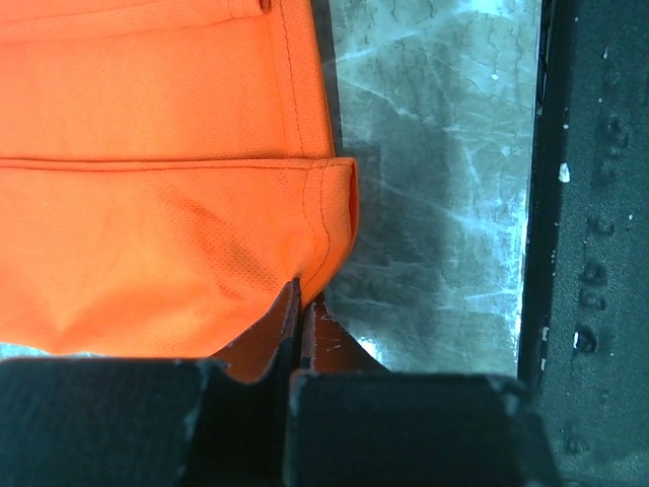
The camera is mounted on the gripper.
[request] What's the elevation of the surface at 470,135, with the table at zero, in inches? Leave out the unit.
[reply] 0.0
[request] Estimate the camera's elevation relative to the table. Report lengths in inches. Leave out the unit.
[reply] 5.4
